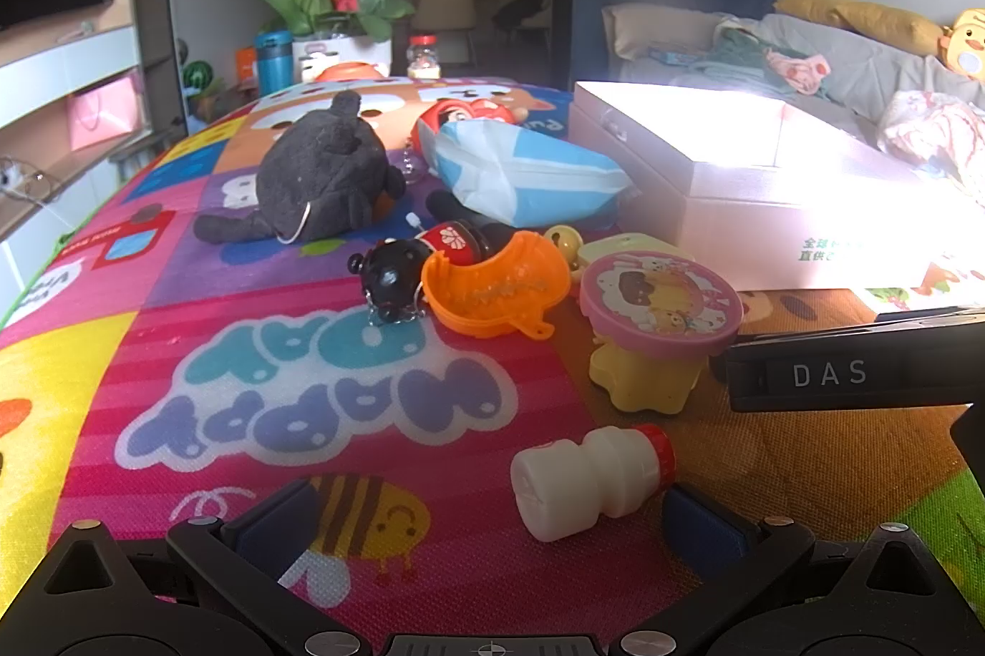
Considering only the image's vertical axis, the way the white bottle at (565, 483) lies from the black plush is down.
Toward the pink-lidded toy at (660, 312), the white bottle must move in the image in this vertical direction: up.
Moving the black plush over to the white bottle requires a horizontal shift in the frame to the right.
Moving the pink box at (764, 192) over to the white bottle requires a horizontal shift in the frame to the left.
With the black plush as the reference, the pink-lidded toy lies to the right in the picture.
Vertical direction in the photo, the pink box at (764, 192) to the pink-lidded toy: down.
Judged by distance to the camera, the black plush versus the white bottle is farther.
